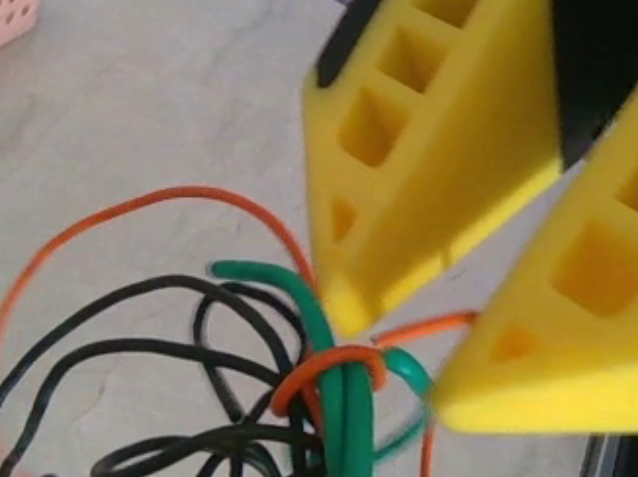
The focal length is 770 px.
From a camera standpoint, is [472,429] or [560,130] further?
[560,130]

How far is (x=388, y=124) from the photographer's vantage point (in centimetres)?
11.6

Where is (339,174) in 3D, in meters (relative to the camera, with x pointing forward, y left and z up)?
(0.113, -0.003, 0.009)

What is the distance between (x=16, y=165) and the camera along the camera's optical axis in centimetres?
43.5

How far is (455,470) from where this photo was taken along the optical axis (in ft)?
1.322

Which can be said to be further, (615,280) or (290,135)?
(290,135)

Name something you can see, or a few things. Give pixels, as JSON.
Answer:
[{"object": "green cable", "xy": [357, 442]}]

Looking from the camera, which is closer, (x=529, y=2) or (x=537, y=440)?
(x=529, y=2)

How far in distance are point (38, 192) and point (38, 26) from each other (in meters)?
0.154

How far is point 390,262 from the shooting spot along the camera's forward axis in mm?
114

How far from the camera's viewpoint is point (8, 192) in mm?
420

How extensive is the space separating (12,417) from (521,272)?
30.1 centimetres

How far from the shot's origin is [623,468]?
0.437 metres

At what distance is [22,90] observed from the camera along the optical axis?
474 mm

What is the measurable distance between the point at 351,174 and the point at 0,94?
41.2cm

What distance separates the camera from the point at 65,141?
46.0cm

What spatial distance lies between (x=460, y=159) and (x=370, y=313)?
0.027 m

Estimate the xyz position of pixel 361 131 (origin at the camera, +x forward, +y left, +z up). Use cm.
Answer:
(11.7, -0.6, 1.6)
